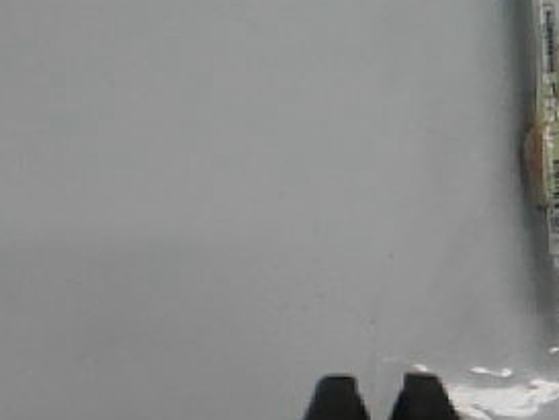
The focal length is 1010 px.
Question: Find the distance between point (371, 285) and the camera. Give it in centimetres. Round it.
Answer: 34 cm

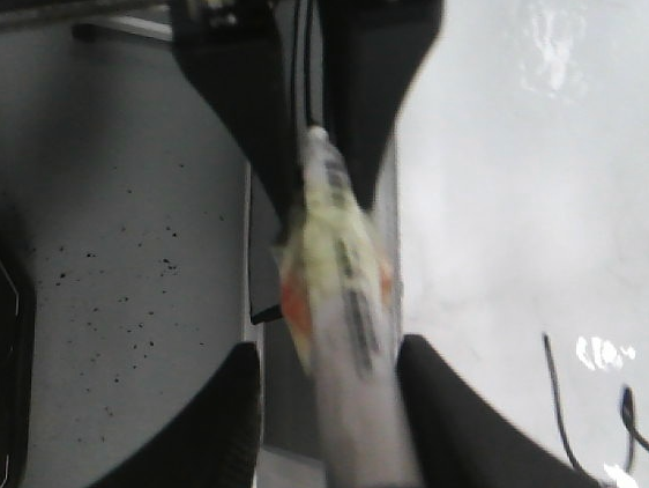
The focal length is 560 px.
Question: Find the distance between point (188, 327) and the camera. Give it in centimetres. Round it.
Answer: 109 cm

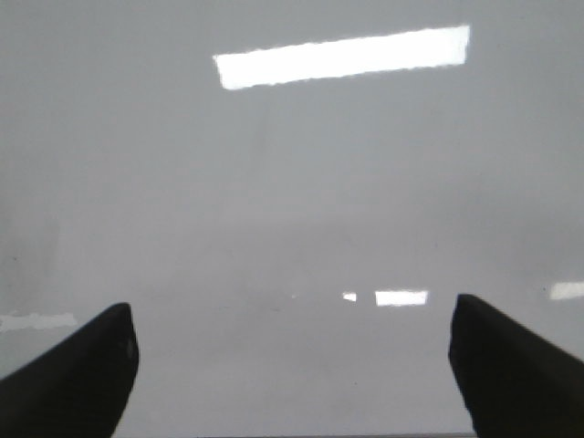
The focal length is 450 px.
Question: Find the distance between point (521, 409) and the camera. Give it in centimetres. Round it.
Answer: 8 cm

